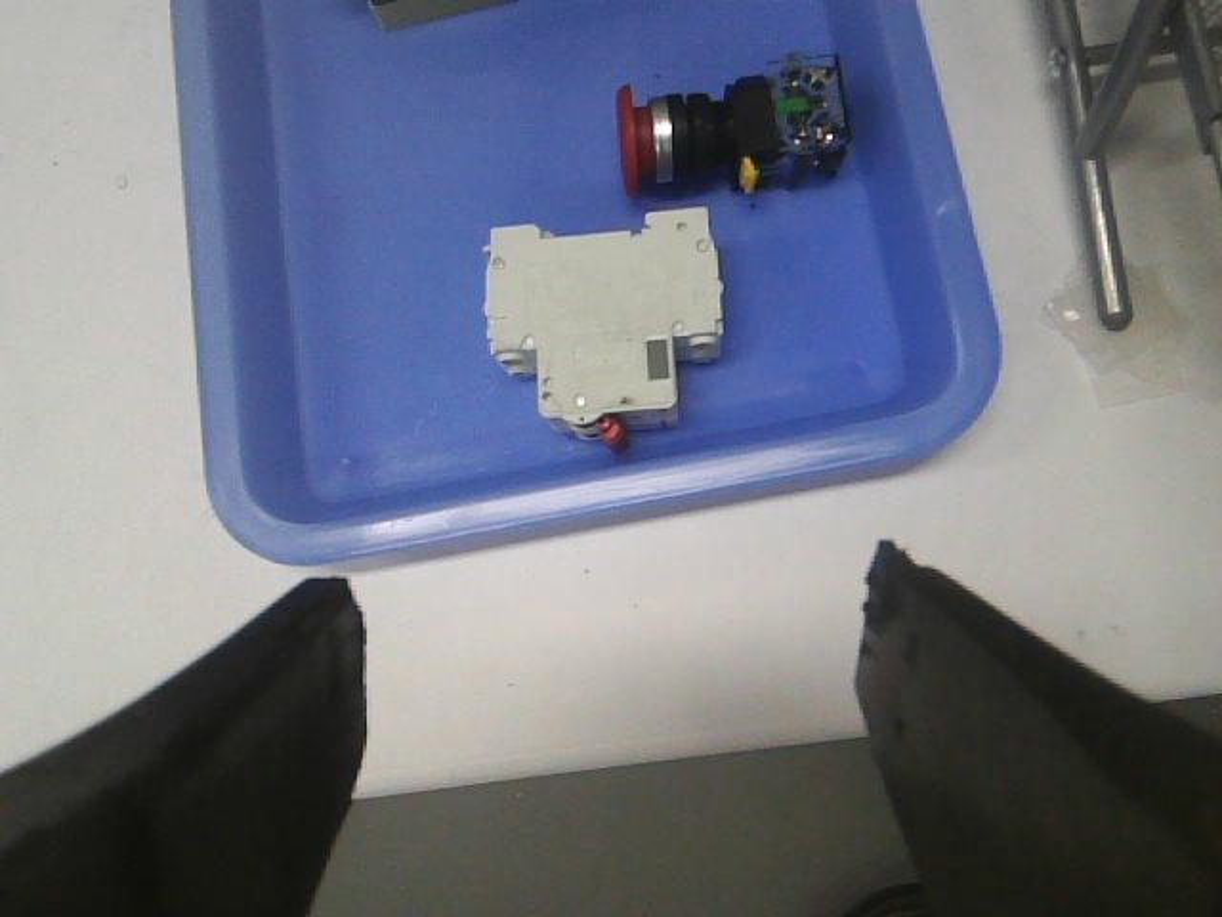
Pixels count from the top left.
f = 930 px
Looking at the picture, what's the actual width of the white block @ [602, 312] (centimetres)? About 7.6 cm, judging by the image.
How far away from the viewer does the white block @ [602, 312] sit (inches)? Looks like 12.0 in.
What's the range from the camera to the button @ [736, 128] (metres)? The camera is 0.319 m from the button @ [736, 128].
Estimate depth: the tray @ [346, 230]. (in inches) Around 14.1 in.
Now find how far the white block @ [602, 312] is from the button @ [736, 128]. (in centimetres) The distance is about 8.0 cm.
